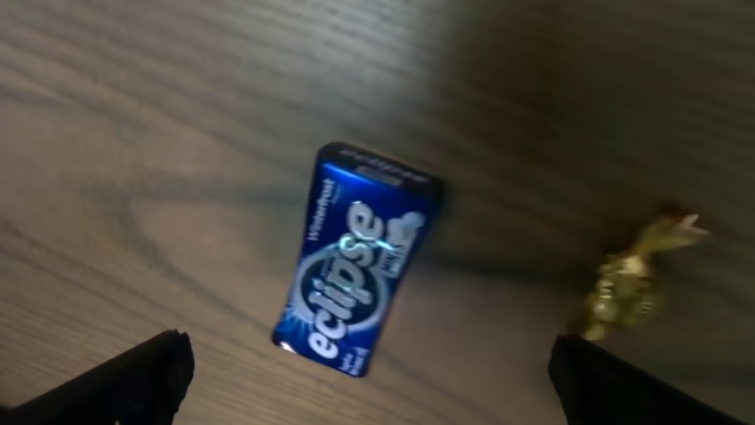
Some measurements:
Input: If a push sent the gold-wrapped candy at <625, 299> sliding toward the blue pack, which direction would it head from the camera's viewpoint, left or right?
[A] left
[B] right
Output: A
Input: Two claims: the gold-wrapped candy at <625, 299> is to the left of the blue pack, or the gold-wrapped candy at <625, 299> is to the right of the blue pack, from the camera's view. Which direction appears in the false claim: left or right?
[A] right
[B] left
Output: B
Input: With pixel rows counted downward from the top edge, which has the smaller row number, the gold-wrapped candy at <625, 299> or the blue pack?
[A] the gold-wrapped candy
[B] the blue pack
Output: B
